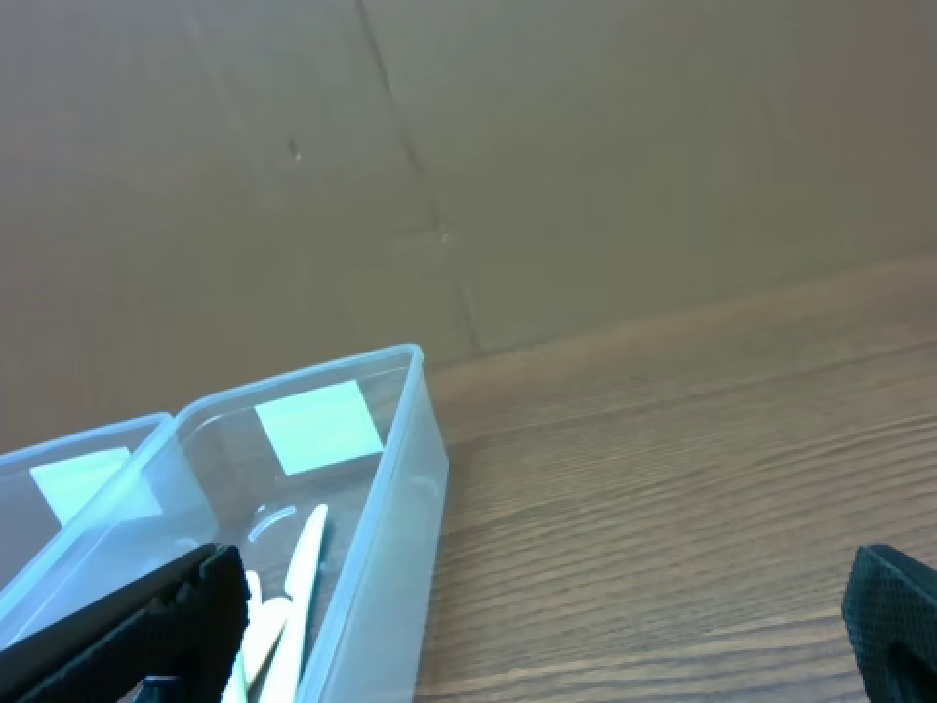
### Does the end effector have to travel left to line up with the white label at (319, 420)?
Yes

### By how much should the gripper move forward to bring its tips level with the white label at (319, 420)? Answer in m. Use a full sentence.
The approach-axis offset between the TCP and the white label at (319, 420) is 0.334m.

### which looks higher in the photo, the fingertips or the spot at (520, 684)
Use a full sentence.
The fingertips are higher in the photo.

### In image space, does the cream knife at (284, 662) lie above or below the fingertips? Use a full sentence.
The cream knife at (284, 662) appears below the fingertips in the photo.

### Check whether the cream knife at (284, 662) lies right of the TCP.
No

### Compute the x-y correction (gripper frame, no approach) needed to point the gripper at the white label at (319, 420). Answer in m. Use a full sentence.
Aligning the claw with the white label at (319, 420) in the gripper's own frame takes 0.165m to the left and 0.173m down.

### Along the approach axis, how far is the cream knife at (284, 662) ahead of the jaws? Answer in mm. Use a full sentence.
In the pointing direction, the distance still to close between the jaws and the cream knife at (284, 662) is 169mm.

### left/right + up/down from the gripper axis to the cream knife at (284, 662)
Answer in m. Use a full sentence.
To center the cream knife at (284, 662) on the tool axis, the gripper moves 0.140m to the left and 0.228m down.

